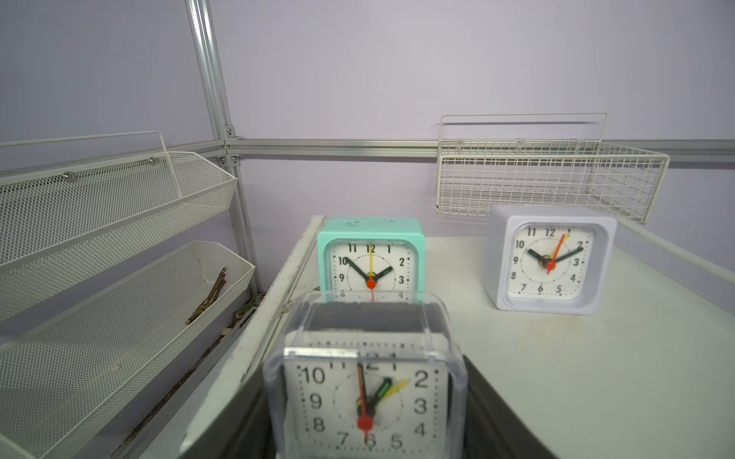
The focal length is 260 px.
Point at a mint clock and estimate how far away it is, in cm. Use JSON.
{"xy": [370, 233], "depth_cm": 13.9}
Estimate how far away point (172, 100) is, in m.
0.499
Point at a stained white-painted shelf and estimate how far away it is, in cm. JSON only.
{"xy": [556, 377], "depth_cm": 12.9}
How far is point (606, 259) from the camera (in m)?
0.152
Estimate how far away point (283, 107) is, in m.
0.558
